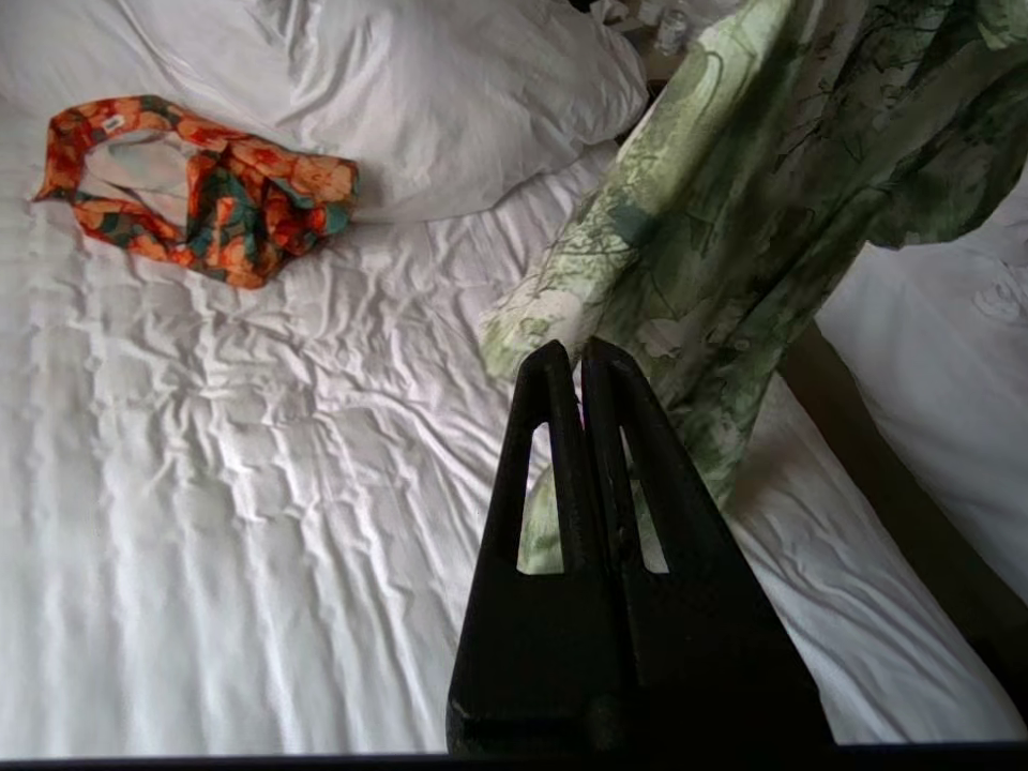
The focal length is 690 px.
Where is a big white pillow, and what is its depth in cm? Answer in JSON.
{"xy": [427, 97], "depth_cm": 104.2}
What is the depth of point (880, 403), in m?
1.481
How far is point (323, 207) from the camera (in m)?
0.988
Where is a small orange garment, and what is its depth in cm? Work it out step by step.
Pixel: (197, 186)
Edge pixels: (47, 142), (331, 237)
Apparent size = sqrt((331 - 47)^2 + (237 - 142)^2) = 299 px
Actual size ≈ 43.1 cm
Distance from the camera = focal length * actual size / apparent size = 690 * 43.1 / 299 = 99.5 cm
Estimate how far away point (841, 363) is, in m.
1.603
